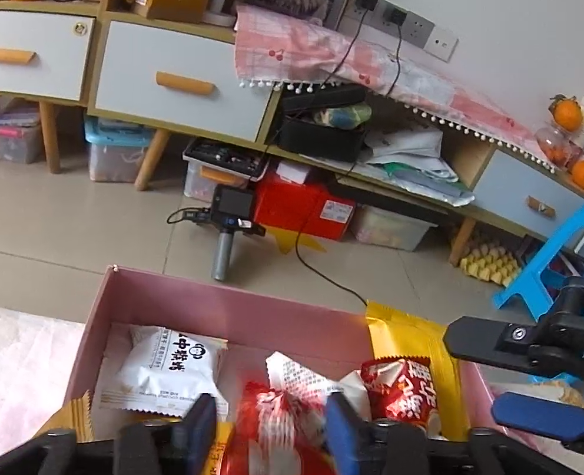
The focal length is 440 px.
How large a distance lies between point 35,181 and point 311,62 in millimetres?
677

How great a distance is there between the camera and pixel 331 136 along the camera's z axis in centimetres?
94.4

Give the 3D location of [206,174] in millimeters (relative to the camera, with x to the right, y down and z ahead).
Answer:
(-194, -146, 991)

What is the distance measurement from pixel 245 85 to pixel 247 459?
2.725ft

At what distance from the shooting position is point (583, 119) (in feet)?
3.82

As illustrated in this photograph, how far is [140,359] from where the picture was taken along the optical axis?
0.21 meters

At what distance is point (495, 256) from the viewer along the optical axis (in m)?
1.30

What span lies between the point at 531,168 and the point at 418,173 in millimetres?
328

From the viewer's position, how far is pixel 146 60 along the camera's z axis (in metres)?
0.82

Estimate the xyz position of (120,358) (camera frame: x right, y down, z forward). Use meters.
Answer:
(-0.098, 0.068, 0.232)

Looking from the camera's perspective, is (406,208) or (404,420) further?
(406,208)

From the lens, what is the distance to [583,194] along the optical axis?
3.579 ft

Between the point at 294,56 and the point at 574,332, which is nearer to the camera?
the point at 574,332

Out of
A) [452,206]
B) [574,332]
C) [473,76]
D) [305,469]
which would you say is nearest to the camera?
[574,332]

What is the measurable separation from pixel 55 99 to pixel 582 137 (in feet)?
4.92

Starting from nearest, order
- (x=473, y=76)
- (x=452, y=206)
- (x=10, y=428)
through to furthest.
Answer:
(x=10, y=428) → (x=452, y=206) → (x=473, y=76)

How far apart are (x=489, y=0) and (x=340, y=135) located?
66.4 centimetres

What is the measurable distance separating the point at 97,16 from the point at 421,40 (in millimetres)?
834

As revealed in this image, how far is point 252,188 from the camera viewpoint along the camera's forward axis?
1061mm

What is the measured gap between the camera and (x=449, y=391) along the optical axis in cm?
24.4

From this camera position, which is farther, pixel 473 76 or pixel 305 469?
pixel 473 76

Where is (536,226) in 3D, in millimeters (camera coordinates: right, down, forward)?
(703, -53, 1133)

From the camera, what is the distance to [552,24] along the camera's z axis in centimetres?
106.8
